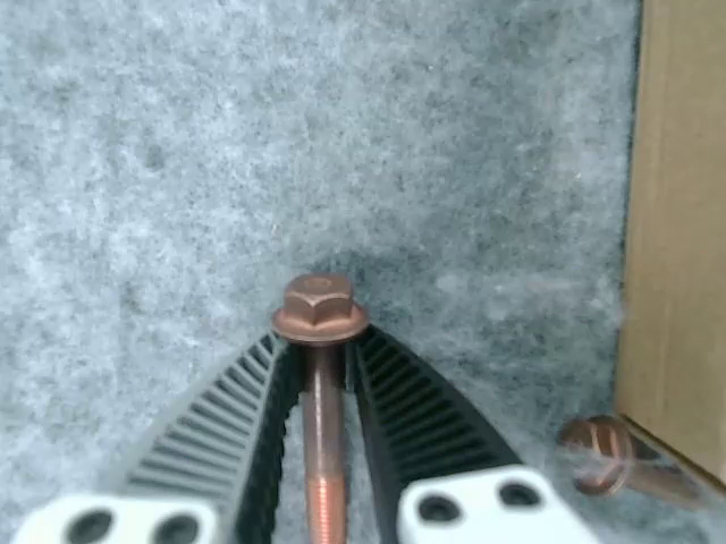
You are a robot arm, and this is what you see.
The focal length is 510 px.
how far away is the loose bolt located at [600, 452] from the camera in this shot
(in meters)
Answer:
0.128 m or so.
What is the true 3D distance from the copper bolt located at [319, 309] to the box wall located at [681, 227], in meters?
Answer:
Estimated: 0.080 m.
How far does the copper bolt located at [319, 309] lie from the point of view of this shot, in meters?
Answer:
Roughly 0.108 m.
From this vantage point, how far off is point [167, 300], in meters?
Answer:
Somewhere near 0.126 m.
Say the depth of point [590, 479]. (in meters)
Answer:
0.131 m.
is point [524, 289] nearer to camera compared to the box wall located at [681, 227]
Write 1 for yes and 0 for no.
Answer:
0
